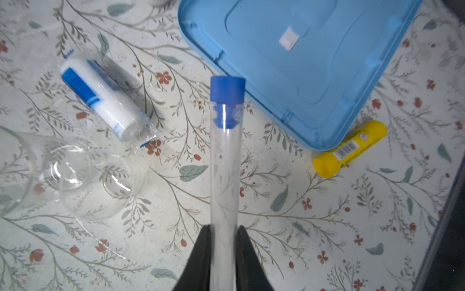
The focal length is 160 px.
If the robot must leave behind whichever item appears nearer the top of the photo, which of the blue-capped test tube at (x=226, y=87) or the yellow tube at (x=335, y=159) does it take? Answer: the yellow tube
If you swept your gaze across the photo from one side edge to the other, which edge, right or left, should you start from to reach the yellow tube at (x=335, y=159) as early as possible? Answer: right
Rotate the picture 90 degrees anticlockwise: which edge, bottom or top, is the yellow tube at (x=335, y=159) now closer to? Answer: top
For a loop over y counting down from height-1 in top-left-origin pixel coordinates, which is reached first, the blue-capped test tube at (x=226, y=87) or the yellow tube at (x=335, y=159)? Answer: the yellow tube
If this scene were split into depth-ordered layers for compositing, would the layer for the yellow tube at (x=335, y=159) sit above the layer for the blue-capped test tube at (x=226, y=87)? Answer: no
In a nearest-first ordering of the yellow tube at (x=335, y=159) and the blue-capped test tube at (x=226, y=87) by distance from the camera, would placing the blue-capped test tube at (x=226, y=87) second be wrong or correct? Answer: wrong
